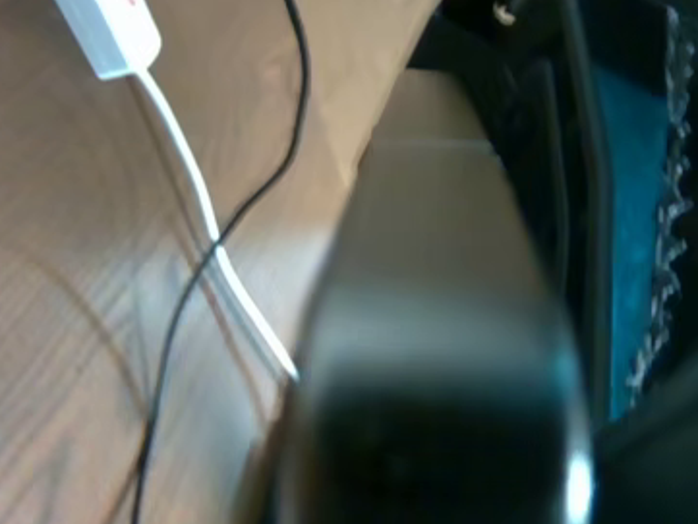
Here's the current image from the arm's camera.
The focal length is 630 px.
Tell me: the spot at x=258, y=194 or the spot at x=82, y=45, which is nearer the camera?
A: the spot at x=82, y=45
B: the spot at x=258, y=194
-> A
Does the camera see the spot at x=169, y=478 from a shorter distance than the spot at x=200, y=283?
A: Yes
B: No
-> A
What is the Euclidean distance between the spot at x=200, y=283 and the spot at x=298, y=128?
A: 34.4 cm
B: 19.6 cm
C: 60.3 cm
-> A
